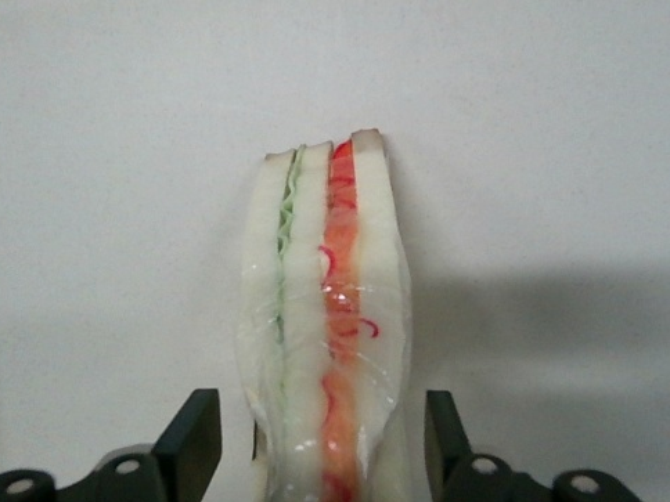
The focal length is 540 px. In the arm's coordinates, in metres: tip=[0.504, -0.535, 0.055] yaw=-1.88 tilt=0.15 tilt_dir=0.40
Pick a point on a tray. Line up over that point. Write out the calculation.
Tray: pixel (575, 72)
Spot straight below the gripper: (325, 411)
Gap right in the image ≈ 0.089 m
Gap up in the image ≈ 0.111 m
Image right, in the arm's axes = (cos(yaw), sin(yaw)) = (cos(-1.88), sin(-1.88)) = (-0.304, -0.953)
Image up, in the arm's axes = (-sin(yaw), cos(yaw)) = (0.953, -0.304)
Move = gap right * image right + gap up * image up = 0.089 * (-0.304, -0.953) + 0.111 * (0.953, -0.304) = (0.079, -0.119) m
Target = tip + move = (0.504, -0.535) + (0.079, -0.119) = (0.583, -0.654) m
Distance to move = sqrt(0.079^2 + (-0.119)^2) = 0.143 m
Lined up before moving (within 0.02 m)? 0.143 >= 0.02, so no
